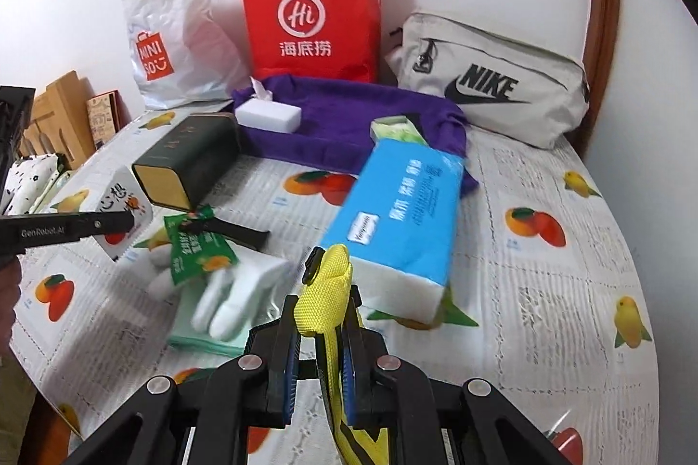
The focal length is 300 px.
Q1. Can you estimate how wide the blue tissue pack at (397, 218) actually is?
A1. 0.084 m

